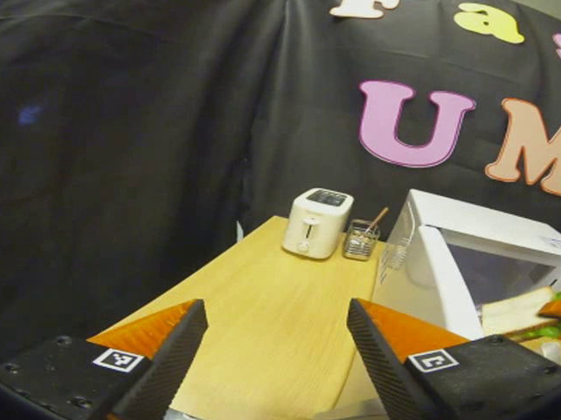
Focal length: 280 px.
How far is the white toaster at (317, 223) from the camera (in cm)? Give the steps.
True size ≈ 12.8 cm
Endpoints: (289, 215), (342, 230)
Apparent size = √((342 − 289)² + (230 − 215)²) = 55 px
Distance = focal length × true size / apparent size = 280 × 12.8 / 55 = 65.2 cm
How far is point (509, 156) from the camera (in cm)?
56.4
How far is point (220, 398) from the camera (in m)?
0.255
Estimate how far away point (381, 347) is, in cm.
9.3
